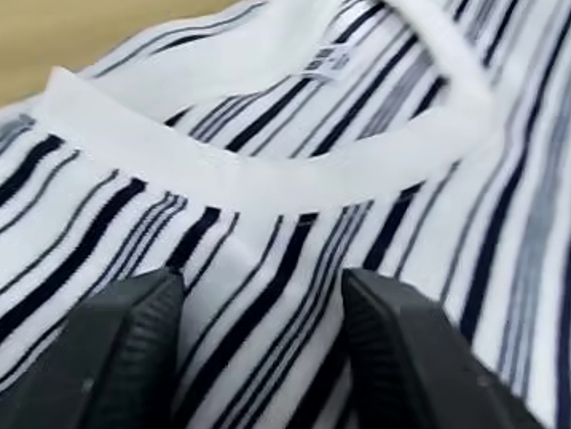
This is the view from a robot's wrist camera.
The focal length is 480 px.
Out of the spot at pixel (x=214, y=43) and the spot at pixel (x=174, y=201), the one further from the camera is the spot at pixel (x=214, y=43).
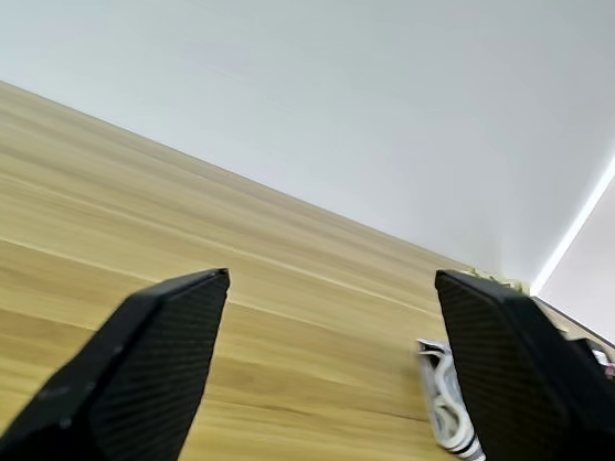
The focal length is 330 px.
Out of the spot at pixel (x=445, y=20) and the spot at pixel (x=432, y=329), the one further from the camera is the spot at pixel (x=445, y=20).
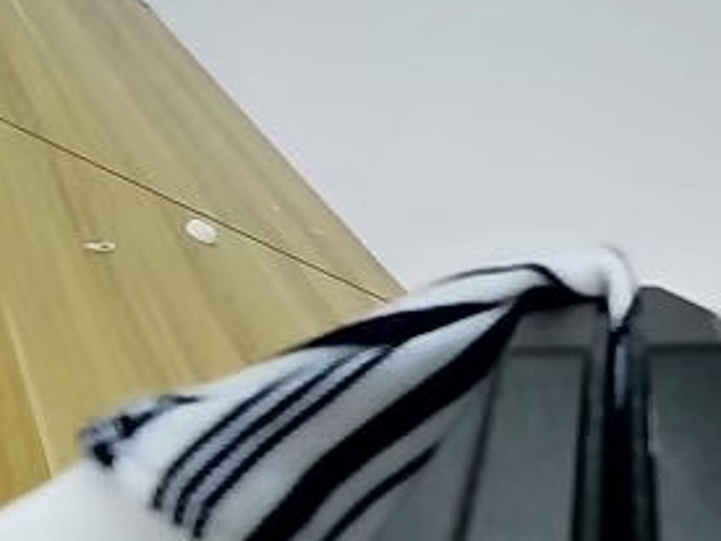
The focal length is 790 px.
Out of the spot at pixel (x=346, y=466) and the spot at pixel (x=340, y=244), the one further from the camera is the spot at pixel (x=340, y=244).
